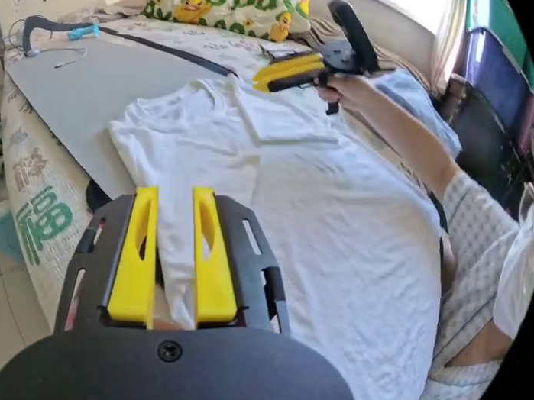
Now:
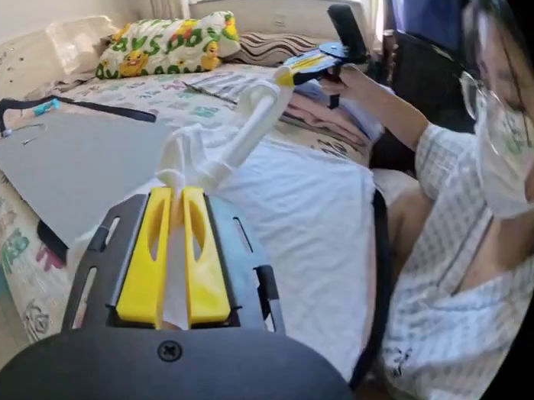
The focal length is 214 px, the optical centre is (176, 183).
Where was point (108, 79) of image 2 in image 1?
[157, 18]
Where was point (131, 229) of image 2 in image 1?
moved
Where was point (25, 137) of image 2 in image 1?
[58, 60]
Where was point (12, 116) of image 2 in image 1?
[40, 36]
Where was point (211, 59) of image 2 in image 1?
[282, 30]
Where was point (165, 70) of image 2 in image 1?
[227, 26]
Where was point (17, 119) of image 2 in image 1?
[46, 40]
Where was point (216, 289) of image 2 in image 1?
moved
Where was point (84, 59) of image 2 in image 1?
out of view
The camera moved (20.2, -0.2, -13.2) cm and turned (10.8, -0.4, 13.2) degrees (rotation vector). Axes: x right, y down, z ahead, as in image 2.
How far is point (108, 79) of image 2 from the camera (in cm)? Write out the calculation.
In image 1: (157, 18)
Lens distortion: too large to triangulate
Depth by eye ≈ 166.3 cm
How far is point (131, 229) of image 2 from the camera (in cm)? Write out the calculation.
In image 1: it moved, so can't triangulate
Depth by eye ≈ 9.1 cm
